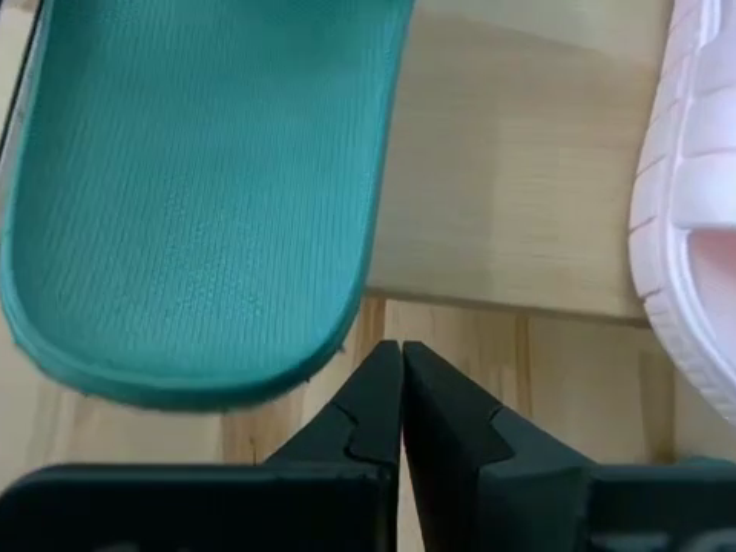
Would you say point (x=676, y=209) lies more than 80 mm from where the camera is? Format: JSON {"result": true}
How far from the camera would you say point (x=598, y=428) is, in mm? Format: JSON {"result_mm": 319}
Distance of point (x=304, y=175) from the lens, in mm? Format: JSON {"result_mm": 107}
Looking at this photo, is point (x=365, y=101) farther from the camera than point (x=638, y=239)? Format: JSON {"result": false}
